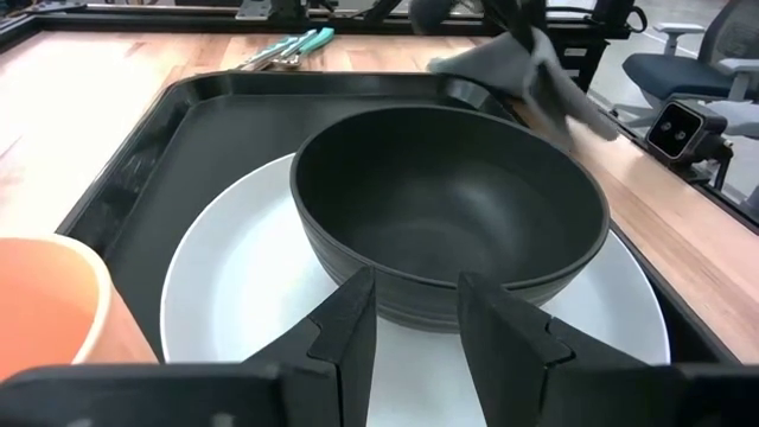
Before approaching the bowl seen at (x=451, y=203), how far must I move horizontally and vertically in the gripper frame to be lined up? Right 3.5 centimetres and down 2.4 centimetres.
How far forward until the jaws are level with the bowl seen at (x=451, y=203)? 14.8 centimetres.
